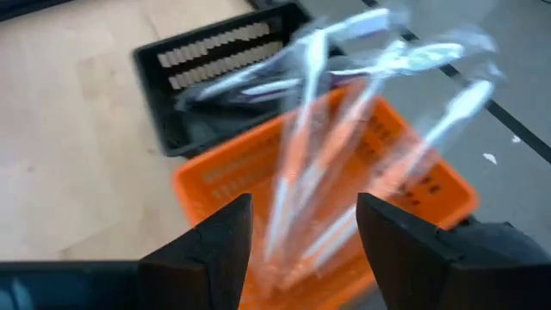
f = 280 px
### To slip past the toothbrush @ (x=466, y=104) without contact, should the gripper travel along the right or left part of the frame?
left

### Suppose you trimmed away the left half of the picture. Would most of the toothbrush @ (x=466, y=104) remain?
yes

